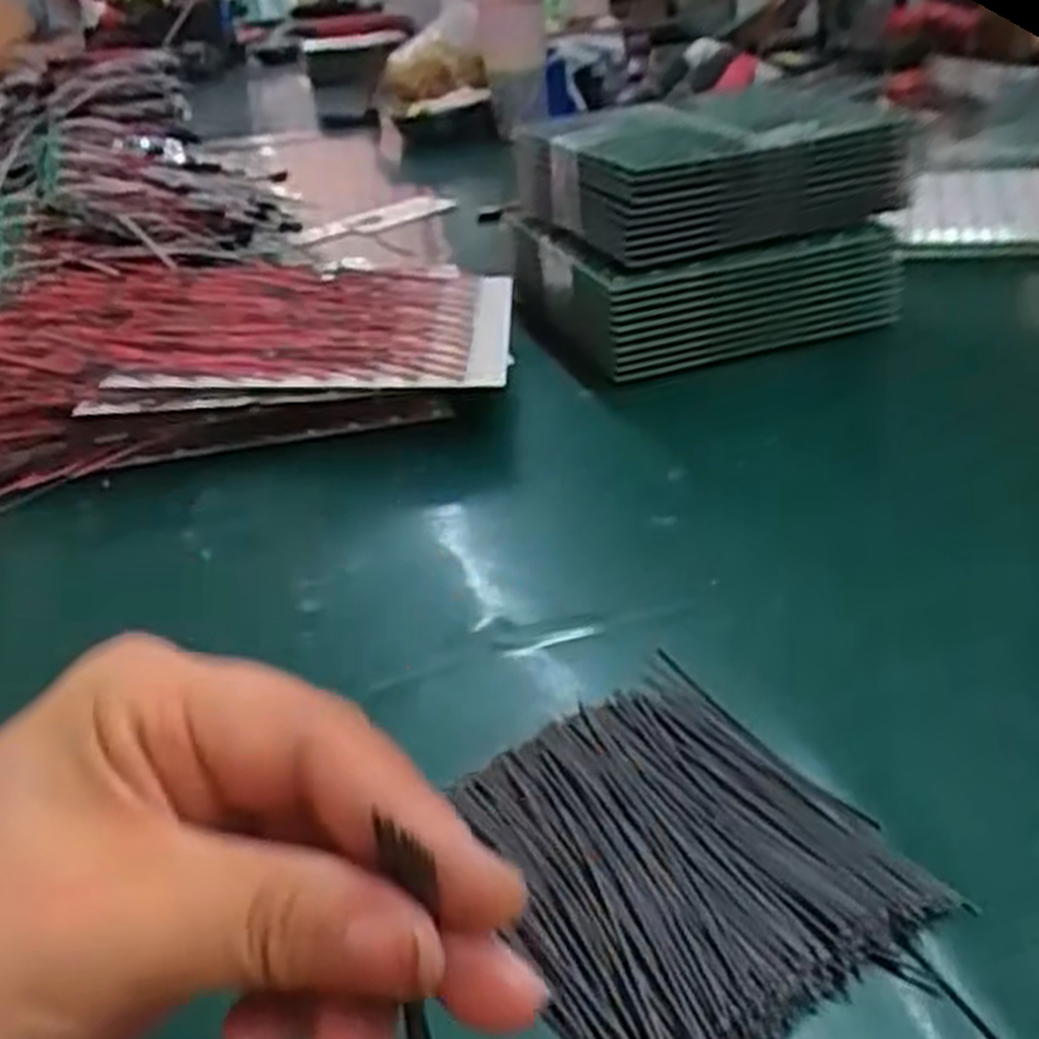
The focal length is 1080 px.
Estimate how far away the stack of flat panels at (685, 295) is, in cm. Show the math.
Endpoints: (513, 297), (899, 302)
Physical size ≈ 25.4 cm
Apparent size = √((899 - 513)² + (302 - 297)²) = 386 px
Distance = focal length · physical size / apparent size = 1080 · 25.4 / 386 = 71.1 cm
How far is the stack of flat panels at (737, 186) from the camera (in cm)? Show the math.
Endpoints: (521, 207), (911, 139)
Physical size ≈ 25.1 cm
Apparent size = √((911 - 521)² + (207 - 139)²) = 396 px
Distance = focal length · physical size / apparent size = 1080 · 25.1 / 396 = 68.5 cm
